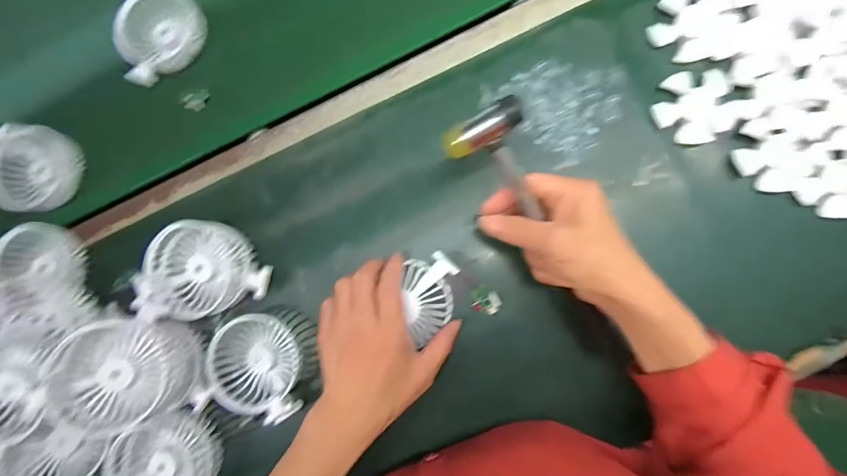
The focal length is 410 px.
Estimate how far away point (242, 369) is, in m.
0.395
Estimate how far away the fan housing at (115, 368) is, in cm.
37.4
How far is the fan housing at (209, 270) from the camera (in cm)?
40.5
